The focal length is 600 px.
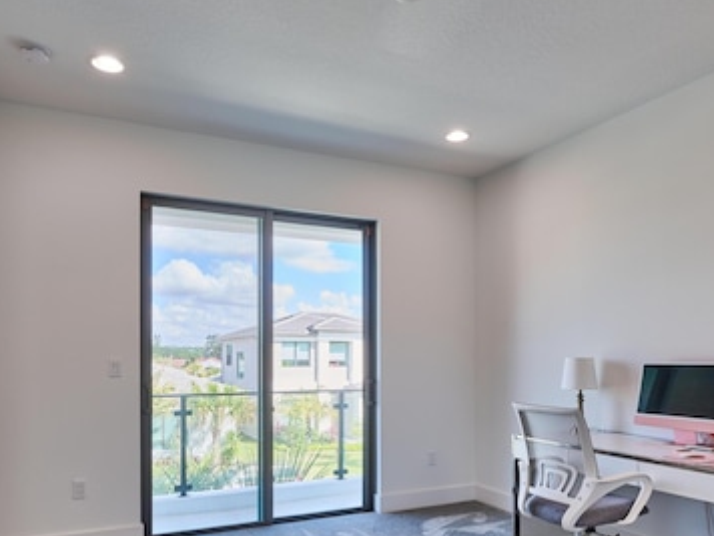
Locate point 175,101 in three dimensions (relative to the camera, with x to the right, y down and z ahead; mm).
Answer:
(-1047, -941, 3740)

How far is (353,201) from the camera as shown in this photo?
4649 mm

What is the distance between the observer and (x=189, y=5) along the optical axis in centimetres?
277

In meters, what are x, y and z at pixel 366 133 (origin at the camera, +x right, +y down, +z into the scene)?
(0.07, -0.87, 4.19)

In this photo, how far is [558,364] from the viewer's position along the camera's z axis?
403cm

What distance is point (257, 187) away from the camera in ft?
14.3

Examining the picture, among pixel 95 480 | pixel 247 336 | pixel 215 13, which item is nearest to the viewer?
pixel 215 13

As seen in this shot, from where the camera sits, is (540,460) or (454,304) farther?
(454,304)

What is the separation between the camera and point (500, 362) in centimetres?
461

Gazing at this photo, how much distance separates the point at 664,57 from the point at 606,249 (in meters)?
1.17

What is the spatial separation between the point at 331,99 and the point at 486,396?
8.44 ft

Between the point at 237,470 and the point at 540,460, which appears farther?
the point at 237,470

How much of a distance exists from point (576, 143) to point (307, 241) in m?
2.02

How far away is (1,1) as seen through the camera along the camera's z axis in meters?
2.79

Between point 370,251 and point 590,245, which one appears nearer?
point 590,245

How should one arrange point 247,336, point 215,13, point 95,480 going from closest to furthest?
point 215,13
point 95,480
point 247,336

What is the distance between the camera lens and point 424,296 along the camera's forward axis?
15.7 ft

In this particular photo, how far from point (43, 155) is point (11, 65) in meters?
0.61

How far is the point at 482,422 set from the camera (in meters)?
4.76

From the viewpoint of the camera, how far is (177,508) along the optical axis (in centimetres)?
409

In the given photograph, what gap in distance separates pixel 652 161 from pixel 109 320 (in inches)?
135

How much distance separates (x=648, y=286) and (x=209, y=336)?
9.46ft

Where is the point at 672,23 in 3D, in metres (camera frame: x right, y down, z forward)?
(1.41, -1.07, 2.78)
